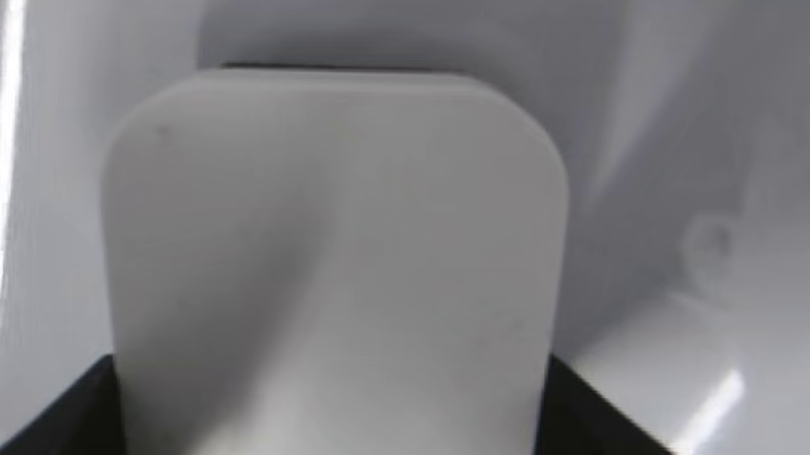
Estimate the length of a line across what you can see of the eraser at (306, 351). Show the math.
True span ≈ 6.1 cm
Edges: (114, 351), (547, 351)
Apparent span = 547 - 114 = 433 px
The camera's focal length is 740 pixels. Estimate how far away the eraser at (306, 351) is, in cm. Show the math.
Distance = focal length · true span / apparent span = 740 · 6.1 / 433 = 10.4 cm
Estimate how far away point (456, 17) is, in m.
0.129
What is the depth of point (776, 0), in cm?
11.7
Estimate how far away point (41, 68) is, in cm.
13.3
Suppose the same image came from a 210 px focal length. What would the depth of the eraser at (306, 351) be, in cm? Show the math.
Distance = focal length · true span / apparent span = 210 · 6.1 / 433 = 3.0 cm
